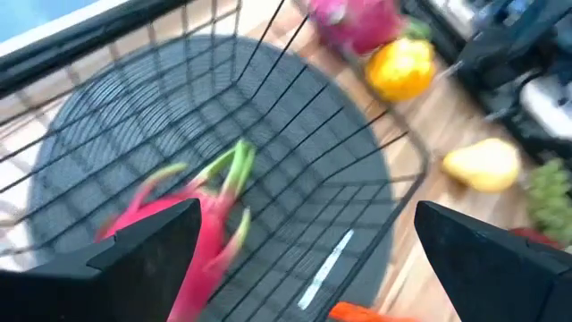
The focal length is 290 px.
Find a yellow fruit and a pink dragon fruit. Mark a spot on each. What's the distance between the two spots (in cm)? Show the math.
Yellow fruit: pixel (483, 165), depth ≈ 38.9 cm
Pink dragon fruit: pixel (360, 23), depth ≈ 35.0 cm
Difference across the image ≈ 24.7 cm
Depth difference = 38.9 − 35.0 = 3.9 cm
Total distance = √(difference across the image² + depth difference²) = √(24.7² + 3.9²) = 25.0 cm
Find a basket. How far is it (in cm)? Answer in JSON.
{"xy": [172, 77], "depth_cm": 31.0}
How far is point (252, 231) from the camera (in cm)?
29.7
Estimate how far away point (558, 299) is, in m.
0.058
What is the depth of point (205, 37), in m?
0.336
